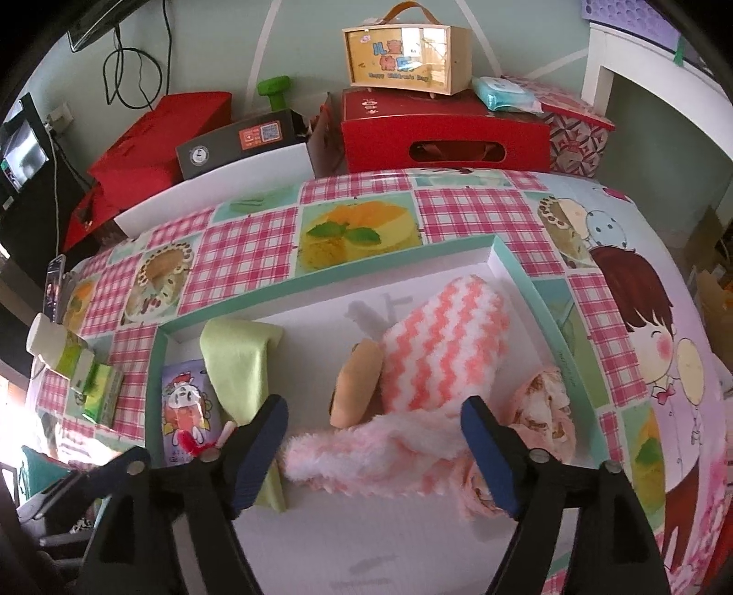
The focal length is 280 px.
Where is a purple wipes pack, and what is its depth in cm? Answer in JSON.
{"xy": [185, 412], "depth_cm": 15.8}
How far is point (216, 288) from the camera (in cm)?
23.8
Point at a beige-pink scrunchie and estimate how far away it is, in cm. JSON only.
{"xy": [545, 412], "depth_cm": 12.6}
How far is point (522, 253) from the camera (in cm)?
21.9
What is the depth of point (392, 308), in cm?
20.3
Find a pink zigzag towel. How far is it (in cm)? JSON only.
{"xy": [440, 352], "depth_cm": 14.8}
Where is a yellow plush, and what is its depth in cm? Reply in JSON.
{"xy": [357, 384], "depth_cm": 13.1}
